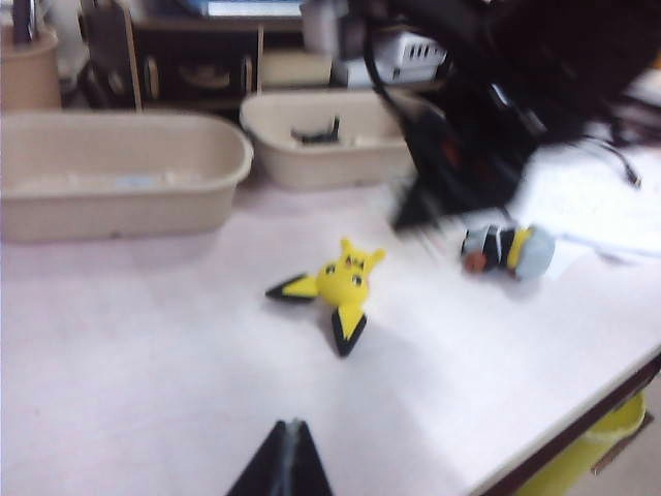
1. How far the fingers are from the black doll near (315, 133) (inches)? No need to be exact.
16
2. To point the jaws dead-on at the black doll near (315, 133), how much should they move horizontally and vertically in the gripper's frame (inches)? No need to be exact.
left: 1, then down: 2
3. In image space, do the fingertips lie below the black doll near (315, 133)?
yes
